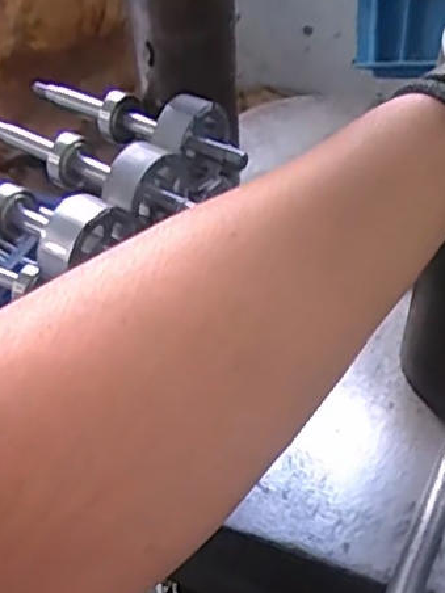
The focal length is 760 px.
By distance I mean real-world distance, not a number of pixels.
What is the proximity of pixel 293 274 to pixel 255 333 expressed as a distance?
0.026 metres

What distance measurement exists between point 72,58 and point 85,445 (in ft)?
3.373

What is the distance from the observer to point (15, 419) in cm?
18.7

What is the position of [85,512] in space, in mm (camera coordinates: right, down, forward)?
(-35, 56, 194)

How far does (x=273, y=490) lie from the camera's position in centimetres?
50.7

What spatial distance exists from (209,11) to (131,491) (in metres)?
0.328

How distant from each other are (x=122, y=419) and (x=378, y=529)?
0.338 metres

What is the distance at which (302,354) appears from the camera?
0.803 ft

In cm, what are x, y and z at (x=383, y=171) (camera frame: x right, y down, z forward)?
(5.7, -4.3, 26.8)

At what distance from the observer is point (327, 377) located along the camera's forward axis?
268 millimetres

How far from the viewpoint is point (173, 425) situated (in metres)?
0.207

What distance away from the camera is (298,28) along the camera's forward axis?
1128mm

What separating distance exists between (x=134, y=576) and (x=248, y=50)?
3.422 ft

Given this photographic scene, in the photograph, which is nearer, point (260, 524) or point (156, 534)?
point (156, 534)

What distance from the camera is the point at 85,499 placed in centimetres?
19.3

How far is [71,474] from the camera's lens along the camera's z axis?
19.0cm

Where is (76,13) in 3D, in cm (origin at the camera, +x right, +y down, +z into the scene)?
(-19.8, -38.5, 109.7)

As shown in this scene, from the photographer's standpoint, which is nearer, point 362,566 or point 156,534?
point 156,534

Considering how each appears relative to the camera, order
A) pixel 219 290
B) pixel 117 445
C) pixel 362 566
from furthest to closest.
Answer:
pixel 362 566 > pixel 219 290 > pixel 117 445

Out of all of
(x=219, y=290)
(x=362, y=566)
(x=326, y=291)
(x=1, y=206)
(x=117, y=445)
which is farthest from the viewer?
(x=362, y=566)

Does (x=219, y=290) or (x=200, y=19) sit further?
(x=200, y=19)

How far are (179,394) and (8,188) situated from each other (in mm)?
253

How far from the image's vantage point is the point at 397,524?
488mm
